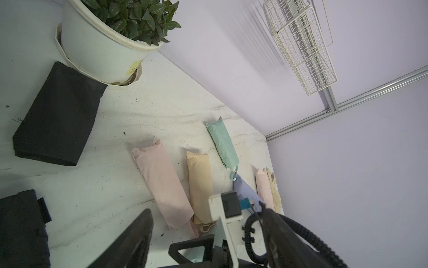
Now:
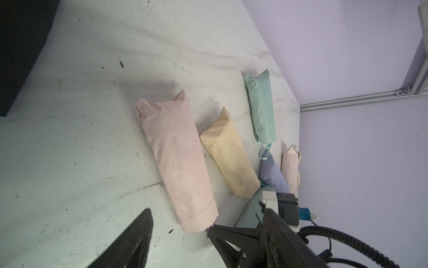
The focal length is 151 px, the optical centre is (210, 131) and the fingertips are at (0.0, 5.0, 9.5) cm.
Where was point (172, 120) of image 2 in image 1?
[153, 155]
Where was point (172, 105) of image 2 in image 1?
[152, 148]
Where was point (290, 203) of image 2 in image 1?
[232, 195]
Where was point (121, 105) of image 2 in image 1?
[125, 154]
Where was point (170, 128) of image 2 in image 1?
[152, 161]
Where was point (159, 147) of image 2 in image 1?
[147, 173]
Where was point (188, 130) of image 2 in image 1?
[165, 161]
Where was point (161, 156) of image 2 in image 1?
[149, 178]
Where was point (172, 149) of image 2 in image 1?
[155, 173]
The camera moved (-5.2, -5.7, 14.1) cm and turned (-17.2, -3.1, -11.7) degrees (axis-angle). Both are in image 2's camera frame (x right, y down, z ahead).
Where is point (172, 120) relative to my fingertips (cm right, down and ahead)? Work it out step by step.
In image 1: (153, 155)
Lens distortion: small, but non-square pixels can throw off triangulation
Depth by eye ≈ 17.4 cm
Right of the camera = (x − centre x) × depth ÷ focal length = (172 − 210) × 17.4 ÷ 151 = -4.4 cm
Down from the camera = (y − centre y) × depth ÷ focal length = (120 − 131) × 17.4 ÷ 151 = -1.3 cm
Offset = (right, down, depth) − fingertips = (-4.4, -1.3, 17.4) − (0.0, 5.0, 9.5) = (-4.4, -6.3, 7.9) cm
Between the fingers? no
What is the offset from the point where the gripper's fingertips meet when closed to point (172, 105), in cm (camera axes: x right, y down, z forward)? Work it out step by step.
In image 1: (152, 148)
Lens distortion: small, but non-square pixels can throw off triangulation
Depth by eye ≈ 17.8 cm
Right of the camera ≈ -4.5 cm
Down from the camera ≈ -2.9 cm
Offset = (right, down, depth) − fingertips = (-4.5, -2.9, 17.8) − (0.0, 5.0, 9.5) = (-4.5, -7.9, 8.3) cm
Between the fingers? no
